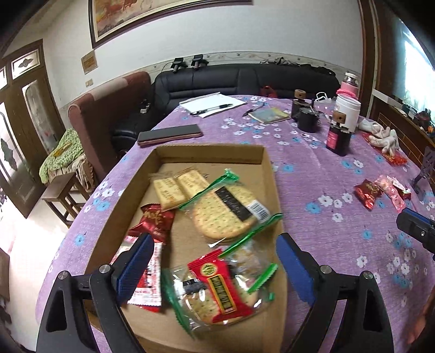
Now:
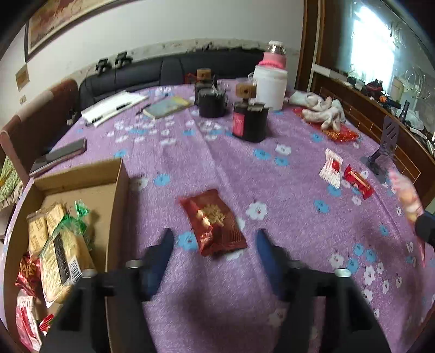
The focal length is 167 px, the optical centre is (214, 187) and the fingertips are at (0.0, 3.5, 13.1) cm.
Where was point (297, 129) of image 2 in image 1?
[367, 151]
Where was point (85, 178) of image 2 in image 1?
[221, 155]
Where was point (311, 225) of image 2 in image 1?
[376, 213]
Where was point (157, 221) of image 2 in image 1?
[292, 193]
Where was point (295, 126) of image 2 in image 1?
[365, 148]
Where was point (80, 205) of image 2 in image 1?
[230, 172]
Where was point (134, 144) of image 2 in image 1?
[255, 139]
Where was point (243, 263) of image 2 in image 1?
[343, 225]
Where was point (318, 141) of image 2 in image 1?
[380, 161]
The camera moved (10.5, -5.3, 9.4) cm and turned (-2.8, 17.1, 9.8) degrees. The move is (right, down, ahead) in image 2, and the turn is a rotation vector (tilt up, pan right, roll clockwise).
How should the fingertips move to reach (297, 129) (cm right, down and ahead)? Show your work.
Match in image 1: (367, 151)
Lens distortion: too large to triangulate
Depth ≈ 27.5 cm
Right of the camera ≈ 15.7 cm
Down from the camera ≈ -10.8 cm
From the fingertips = (right, down, depth) − fingertips = (15.7, -10.8, 27.5) − (0.0, 3.5, 13.1) = (15.7, -14.3, 14.4) cm
Is that point where the fingertips would close? no
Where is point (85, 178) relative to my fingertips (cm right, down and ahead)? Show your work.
Match in image 1: (221, 155)
Lens distortion: too large to triangulate
Depth ≈ 18.6 cm
Right of the camera ≈ -18.6 cm
Down from the camera ≈ -1.3 cm
From the fingertips = (right, down, depth) − fingertips = (-18.6, -1.3, 18.6) − (0.0, 3.5, 13.1) = (-18.6, -4.8, 5.5) cm
Is that point where the fingertips would close? no
